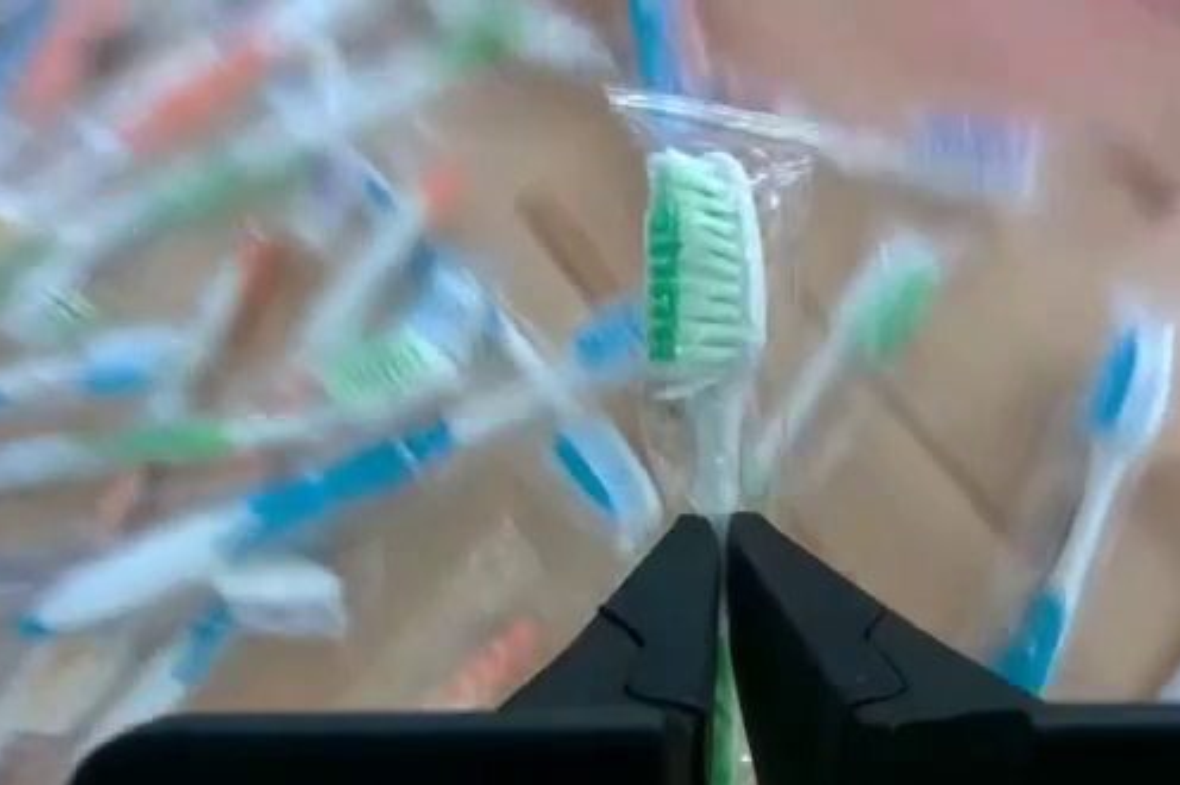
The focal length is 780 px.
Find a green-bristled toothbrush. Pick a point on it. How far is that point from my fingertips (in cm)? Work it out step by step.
Where the fingertips would meet: pixel (735, 556), depth ≈ 10.9 cm
Green-bristled toothbrush: pixel (890, 293), depth ≈ 19.1 cm
Ahead = object depth - fingertip depth = 19.1 - 10.9 = 8.2 cm
Right of the fingertips ≈ 4.7 cm
Down from the fingertips ≈ -5.1 cm
Straight-line distance = √(ahead² + right² + down²) = √(8.2² + 4.7² + (-5.1)²) = 10.7 cm
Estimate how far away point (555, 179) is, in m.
0.214
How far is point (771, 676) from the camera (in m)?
0.082
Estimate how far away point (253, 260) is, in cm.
22.1
